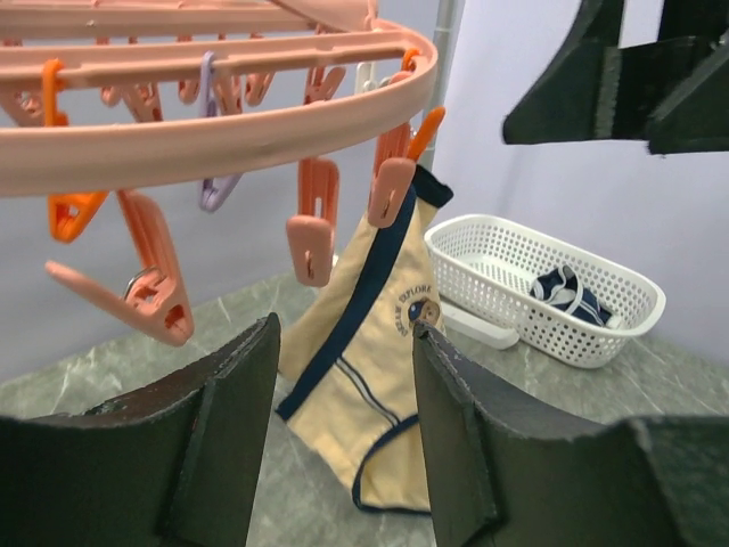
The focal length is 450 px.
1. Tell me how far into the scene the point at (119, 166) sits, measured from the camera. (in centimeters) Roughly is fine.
11 cm.
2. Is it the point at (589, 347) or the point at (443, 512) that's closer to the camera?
The point at (443, 512).
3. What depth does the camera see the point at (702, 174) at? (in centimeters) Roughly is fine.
66 cm.
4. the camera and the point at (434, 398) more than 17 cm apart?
No.
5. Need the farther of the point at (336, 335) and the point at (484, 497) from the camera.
The point at (336, 335).
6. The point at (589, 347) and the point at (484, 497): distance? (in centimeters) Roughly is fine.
61 cm.
